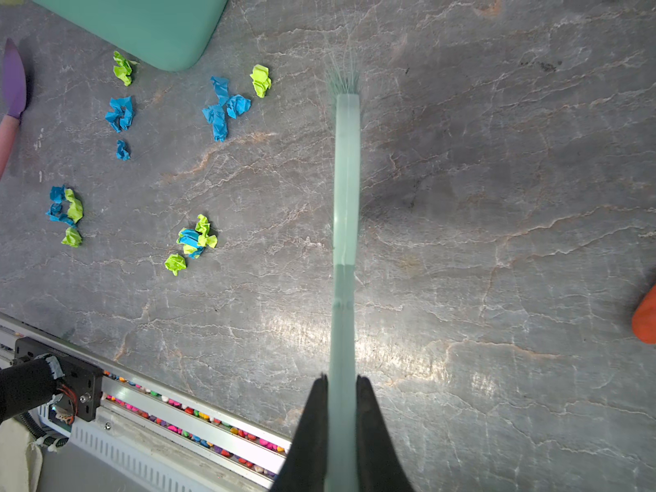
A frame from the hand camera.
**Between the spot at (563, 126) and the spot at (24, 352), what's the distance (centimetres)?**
Close to 76.0 cm.

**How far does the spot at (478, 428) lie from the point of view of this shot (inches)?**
Close to 9.2 in.

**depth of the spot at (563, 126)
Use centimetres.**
Close to 20.3 cm.

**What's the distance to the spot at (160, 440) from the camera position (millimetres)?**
Maybe 372 mm.

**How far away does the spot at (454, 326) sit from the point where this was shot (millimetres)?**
That's 237 mm.

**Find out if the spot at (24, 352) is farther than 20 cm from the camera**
yes

